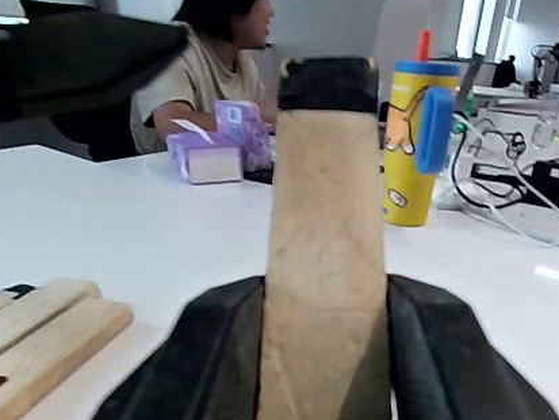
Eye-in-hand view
### Estimate the distance that separates the point at column 433, row 155 and the point at column 213, row 147. [inches] Digits only.
15.0

### Distance of the point at column 261, row 300 relative to the point at column 340, row 247, in inches? Digits only.
0.8

### If I'm looking through this camera, how far away is the point at column 340, row 247, in inches? Digits only.
3.6

